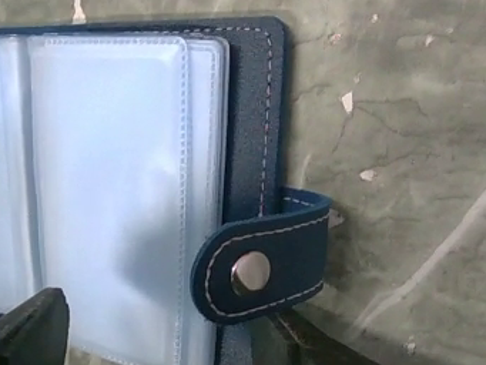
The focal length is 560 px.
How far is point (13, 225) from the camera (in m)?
0.195
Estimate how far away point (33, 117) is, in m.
0.174
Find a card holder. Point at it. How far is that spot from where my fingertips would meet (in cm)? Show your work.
Where the fingertips would meet: at (168, 299), depth ≈ 14.9 cm
Card holder: at (99, 160), depth ≈ 16.1 cm
Ahead = object depth − fingertip depth = 16.1 − 14.9 = 1.2 cm
Right of the fingertips ≈ -2.0 cm
Down from the fingertips ≈ -3.8 cm
Distance = √(ahead² + right² + down²) = √(1.2² + (-2.0)² + (-3.8)²) = 4.5 cm
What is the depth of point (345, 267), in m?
0.141
